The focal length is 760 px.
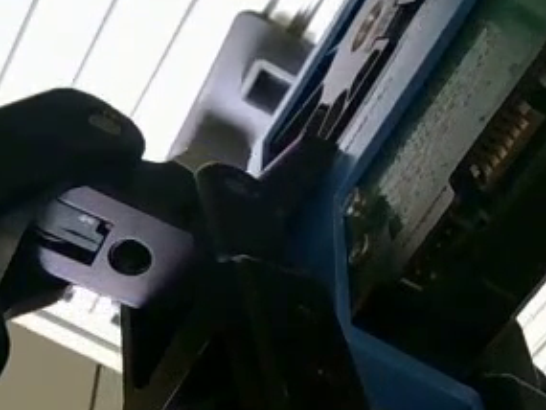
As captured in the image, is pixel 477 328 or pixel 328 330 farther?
pixel 477 328

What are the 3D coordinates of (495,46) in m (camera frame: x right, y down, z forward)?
(0.033, -0.024, 0.112)

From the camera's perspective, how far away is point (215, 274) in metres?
0.100

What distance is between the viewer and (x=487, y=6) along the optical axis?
118mm

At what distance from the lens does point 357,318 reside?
0.377 ft

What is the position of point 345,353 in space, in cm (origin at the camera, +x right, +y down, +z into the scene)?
(0.9, 1.8, 8.9)

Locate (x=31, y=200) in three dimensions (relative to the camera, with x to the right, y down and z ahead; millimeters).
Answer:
(-29, -1, 96)

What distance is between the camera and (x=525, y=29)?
0.107 meters

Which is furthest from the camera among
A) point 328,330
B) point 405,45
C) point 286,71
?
point 286,71

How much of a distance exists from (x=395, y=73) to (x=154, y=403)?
0.073m

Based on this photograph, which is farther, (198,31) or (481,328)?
(198,31)

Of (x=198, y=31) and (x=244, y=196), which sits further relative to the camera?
(x=198, y=31)

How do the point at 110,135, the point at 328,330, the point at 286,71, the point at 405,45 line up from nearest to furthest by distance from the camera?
the point at 328,330 < the point at 110,135 < the point at 405,45 < the point at 286,71

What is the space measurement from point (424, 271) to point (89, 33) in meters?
0.402

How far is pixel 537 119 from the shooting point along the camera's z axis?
0.339ft

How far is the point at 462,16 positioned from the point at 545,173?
3.3 centimetres

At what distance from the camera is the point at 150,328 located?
0.113 meters

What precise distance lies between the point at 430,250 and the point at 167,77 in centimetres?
39.0

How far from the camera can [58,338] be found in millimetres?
582

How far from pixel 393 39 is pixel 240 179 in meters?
0.048

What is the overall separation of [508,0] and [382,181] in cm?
3.4

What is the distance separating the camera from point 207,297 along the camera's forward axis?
0.099m

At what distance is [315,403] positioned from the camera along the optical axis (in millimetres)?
79
